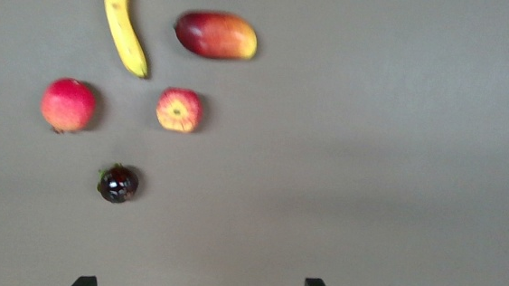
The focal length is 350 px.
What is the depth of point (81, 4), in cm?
54.4
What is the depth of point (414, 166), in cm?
57.7
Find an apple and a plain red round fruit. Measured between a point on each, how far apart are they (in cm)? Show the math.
Apple: at (178, 109), depth ≈ 50.8 cm
Plain red round fruit: at (68, 100), depth ≈ 51.0 cm
Gap in the image plane ≈ 16.3 cm
Depth gap = 51.0 - 50.8 = 0.2 cm
Distance = sqrt(gap in the image plane^2 + depth gap^2) = sqrt(16.3^2 + 0.2^2) = 16.3 cm
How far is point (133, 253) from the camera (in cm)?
61.9
